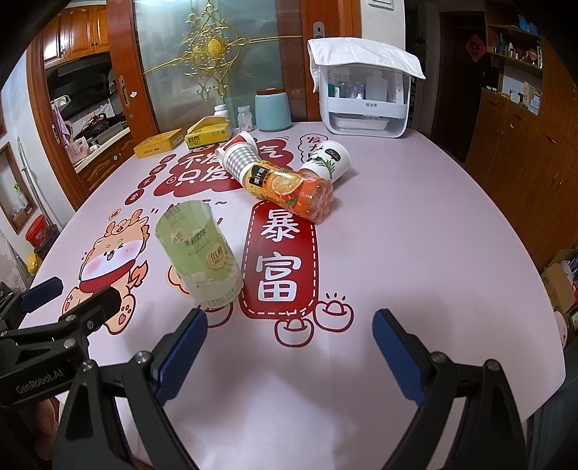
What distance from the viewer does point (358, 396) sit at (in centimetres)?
16.4

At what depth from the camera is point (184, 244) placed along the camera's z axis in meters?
0.165

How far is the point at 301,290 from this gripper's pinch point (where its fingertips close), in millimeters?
120

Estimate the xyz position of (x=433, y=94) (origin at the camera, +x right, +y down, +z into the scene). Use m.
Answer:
(1.799, -1.936, 1.821)

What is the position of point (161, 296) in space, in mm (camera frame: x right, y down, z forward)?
(-168, 62, 250)

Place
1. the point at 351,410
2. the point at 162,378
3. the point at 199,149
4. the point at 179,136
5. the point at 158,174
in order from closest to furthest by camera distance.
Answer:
the point at 162,378 → the point at 351,410 → the point at 158,174 → the point at 199,149 → the point at 179,136

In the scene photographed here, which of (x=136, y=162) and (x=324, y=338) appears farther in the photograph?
(x=136, y=162)

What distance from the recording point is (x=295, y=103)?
0.671 m

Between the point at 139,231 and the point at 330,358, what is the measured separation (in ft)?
1.244

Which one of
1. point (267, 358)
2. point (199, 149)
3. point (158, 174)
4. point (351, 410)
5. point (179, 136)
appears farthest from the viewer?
point (179, 136)

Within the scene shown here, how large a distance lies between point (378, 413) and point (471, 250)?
0.281 meters

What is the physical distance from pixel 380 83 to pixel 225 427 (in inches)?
30.20

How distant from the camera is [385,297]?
23.2 cm

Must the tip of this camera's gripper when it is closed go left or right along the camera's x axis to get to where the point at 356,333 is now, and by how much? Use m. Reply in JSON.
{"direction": "right", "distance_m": 0.067}

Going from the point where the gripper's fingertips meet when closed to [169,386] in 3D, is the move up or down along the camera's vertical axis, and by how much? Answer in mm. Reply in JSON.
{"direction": "down", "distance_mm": 18}

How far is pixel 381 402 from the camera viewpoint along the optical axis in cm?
15.7

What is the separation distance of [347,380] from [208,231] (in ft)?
0.605

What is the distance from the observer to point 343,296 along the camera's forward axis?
0.781 ft

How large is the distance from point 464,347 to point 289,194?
0.297m

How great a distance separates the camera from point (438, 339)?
18.8 centimetres

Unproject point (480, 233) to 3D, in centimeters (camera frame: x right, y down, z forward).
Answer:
(34.2, -2.8, 28.7)

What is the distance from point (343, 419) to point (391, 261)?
0.196 meters

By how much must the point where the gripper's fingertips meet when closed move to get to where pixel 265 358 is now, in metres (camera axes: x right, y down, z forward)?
(-0.025, 0.071, 0.067)

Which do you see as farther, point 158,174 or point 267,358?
point 158,174

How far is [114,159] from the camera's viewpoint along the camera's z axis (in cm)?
122.4

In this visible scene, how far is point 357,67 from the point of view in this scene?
0.420m
